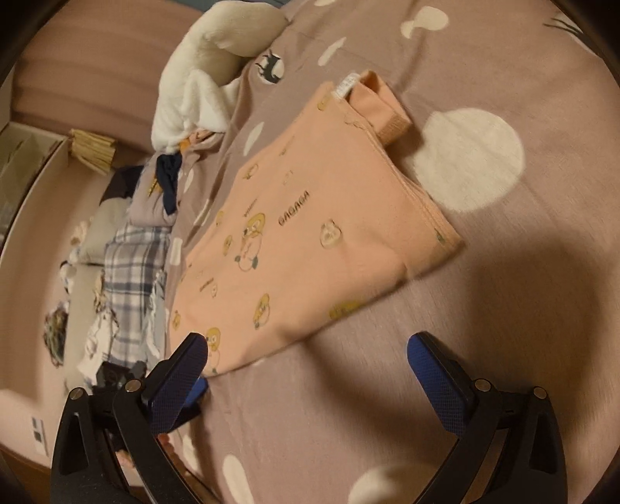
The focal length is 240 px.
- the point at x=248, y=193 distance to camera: 0.225 metres.
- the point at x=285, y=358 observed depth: 0.148 metres.
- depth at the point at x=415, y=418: 0.079 metres.
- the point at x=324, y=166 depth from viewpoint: 0.133 metres.
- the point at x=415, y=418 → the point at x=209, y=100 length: 0.557 metres.
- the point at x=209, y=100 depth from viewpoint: 0.372 metres.
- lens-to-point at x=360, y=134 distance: 0.108 metres.
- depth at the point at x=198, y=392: 0.237 metres.
